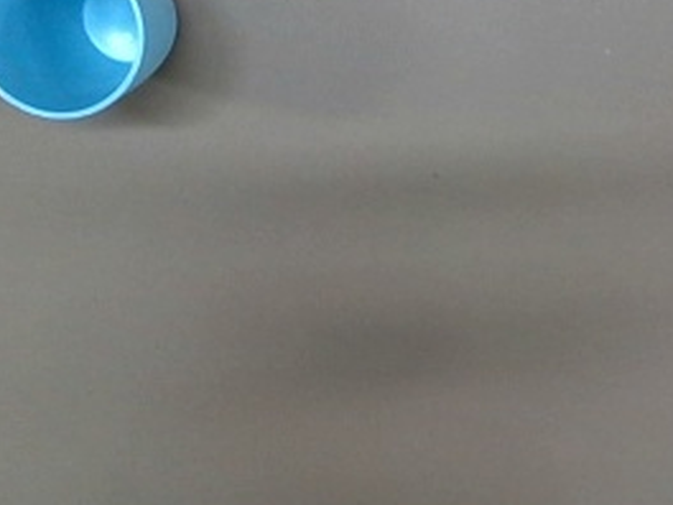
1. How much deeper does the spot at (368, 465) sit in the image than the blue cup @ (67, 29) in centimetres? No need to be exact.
9 centimeters
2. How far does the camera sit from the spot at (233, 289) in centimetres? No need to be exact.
60 centimeters
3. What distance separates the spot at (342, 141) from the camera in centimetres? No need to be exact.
56 centimeters
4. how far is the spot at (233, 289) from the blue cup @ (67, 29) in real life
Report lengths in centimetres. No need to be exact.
17 centimeters
